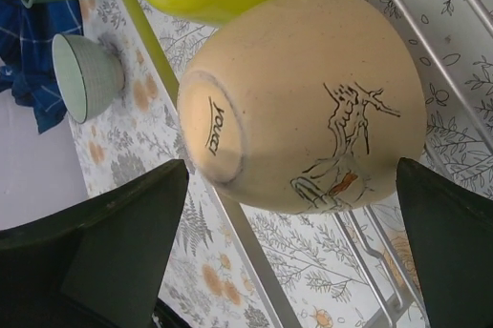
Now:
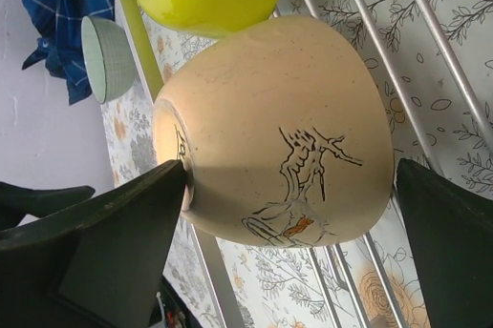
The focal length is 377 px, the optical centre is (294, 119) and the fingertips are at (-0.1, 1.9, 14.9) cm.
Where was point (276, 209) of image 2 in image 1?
[325, 166]
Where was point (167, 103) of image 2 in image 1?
[203, 74]
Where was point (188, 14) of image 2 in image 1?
out of view
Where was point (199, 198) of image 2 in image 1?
[246, 164]
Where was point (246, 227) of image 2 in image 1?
[294, 189]
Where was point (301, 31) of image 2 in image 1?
out of view
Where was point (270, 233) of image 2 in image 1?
[317, 193]
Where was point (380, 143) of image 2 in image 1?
[414, 94]
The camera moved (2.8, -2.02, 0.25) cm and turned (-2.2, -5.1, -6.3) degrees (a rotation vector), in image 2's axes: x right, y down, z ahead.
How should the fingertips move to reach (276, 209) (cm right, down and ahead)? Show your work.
Same point in image 1: (325, 166)
Lens distortion: small
Without the rotation = (325, 166) rotated by (2.2, 5.1, 6.3) degrees = (354, 157)
Shift in x = 354 - 276 = 78 px
Pixels from centre = 354 - 294 = 60 px
Depth = (focal length * move right - pixels from centre * move ahead) / shift = (377 * 2.8 - 60 * 0.25) / 78 = (1055.6 - 15) / 78 = 1040.6 / 78 = 13.3 cm
Right of the camera = (x - centre x) * depth / focal length = (276 - 294) * 13.3 / 377 = -0.6 cm
Down from the camera = (y - centre y) * depth / focal length = (209 - 119) * 13.3 / 377 = 3.2 cm
From the fingertips = (right, down, depth) - fingertips = (-0.6, 3.2, 13.3) - (-0.1, 1.9, 14.9) = (-0.5, 1.3, -1.6) cm
Between the fingers? yes
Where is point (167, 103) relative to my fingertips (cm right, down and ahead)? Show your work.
Same point in image 1: (203, 74)
Lens distortion: small
Without the rotation = (203, 74) rotated by (2.2, 5.1, 6.3) degrees = (244, 52)
Shift in x = 244 - 167 = 77 px
Pixels from centre = 244 - 294 = -50 px
Depth = (focal length * move right - pixels from centre * move ahead) / shift = (377 * 2.8 - (-50) * 0.25) / 77 = (1055.6 - (-12.5)) / 77 = 1068.1 / 77 = 13.9 cm
Right of the camera = (x - centre x) * depth / focal length = (167 - 294) * 13.9 / 377 = -4.7 cm
Down from the camera = (y - centre y) * depth / focal length = (103 - 119) * 13.9 / 377 = -0.6 cm
From the fingertips = (right, down, depth) - fingertips = (-4.7, -0.6, 13.9) - (-0.1, 1.9, 14.9) = (-4.6, -2.5, -1.0) cm
Between the fingers? no
